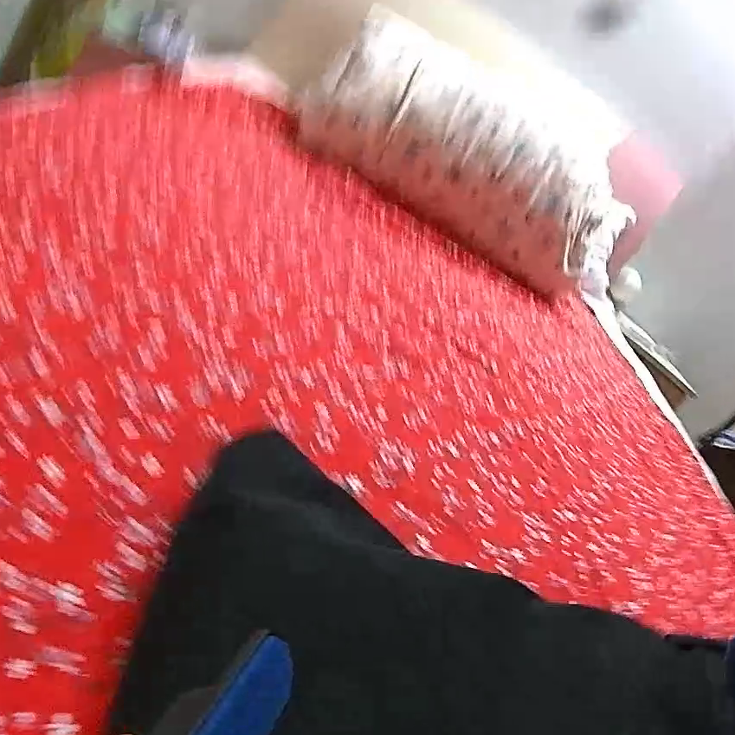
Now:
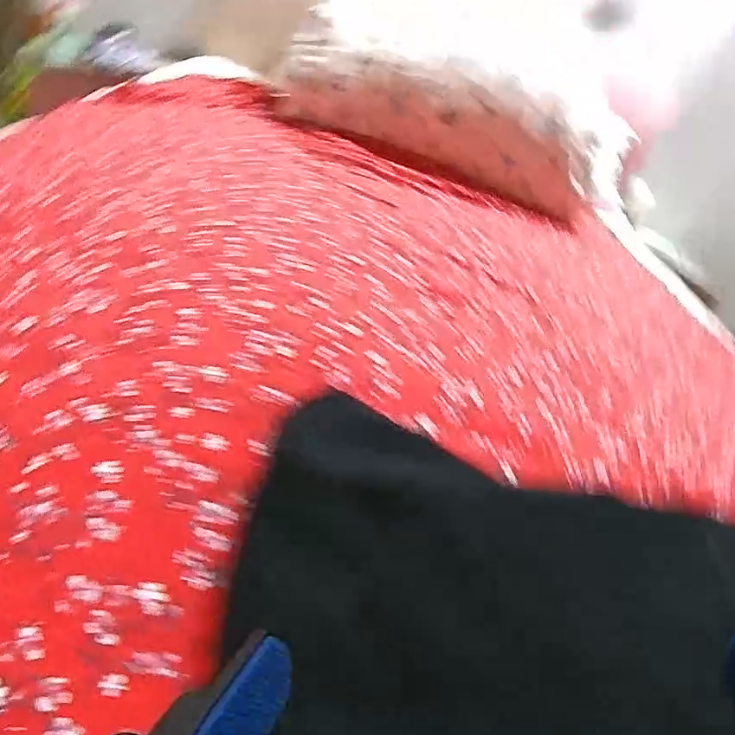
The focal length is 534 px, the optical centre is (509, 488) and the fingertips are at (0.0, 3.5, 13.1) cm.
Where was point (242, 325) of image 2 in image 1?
[205, 354]
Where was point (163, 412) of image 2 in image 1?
[113, 425]
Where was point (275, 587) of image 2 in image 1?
[190, 614]
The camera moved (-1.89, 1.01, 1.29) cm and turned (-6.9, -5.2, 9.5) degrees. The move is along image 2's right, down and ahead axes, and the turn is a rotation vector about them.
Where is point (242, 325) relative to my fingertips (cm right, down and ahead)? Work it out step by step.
Match in image 1: (205, 354)
Lens distortion: too large to triangulate
Depth ≈ 28.5 cm
Right of the camera ≈ -16.2 cm
Down from the camera ≈ -9.9 cm
From the fingertips = (right, down, depth) - fingertips = (-16.2, -9.9, 28.5) - (0.0, 3.5, 13.1) = (-16.2, -13.4, 15.4) cm
Between the fingers? no
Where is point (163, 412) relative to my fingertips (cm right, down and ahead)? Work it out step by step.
Match in image 1: (113, 425)
Lens distortion: too large to triangulate
Depth ≈ 20.9 cm
Right of the camera ≈ -16.1 cm
Down from the camera ≈ -3.5 cm
From the fingertips = (right, down, depth) - fingertips = (-16.1, -3.5, 20.9) - (0.0, 3.5, 13.1) = (-16.1, -7.0, 7.8) cm
Between the fingers? no
